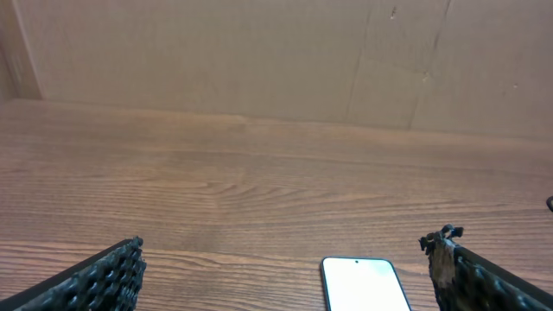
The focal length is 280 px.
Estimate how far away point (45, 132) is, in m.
0.487
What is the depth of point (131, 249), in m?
0.087
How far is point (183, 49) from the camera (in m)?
0.556
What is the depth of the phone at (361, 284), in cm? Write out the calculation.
Actual size ≈ 7.6 cm
Endpoints: (323, 284), (399, 284)
Apparent size = 399 - 323 = 76 px
Depth = focal length × actual size / apparent size = 280 × 7.6 / 76 = 28.0 cm
